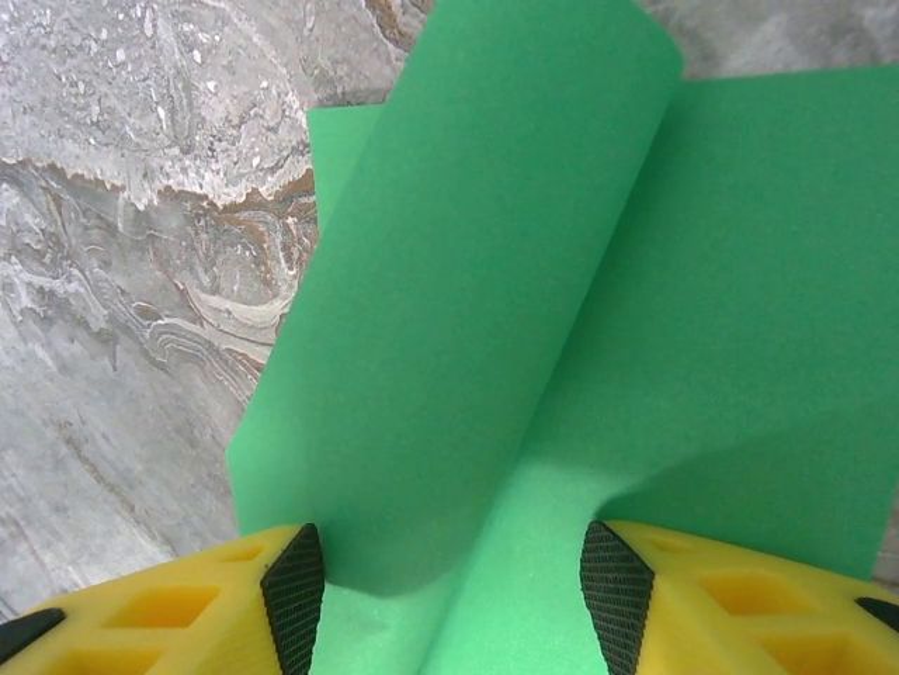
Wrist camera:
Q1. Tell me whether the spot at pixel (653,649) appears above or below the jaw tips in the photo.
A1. below

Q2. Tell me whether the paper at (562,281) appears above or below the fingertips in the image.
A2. above

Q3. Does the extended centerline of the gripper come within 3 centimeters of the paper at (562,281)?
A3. nope

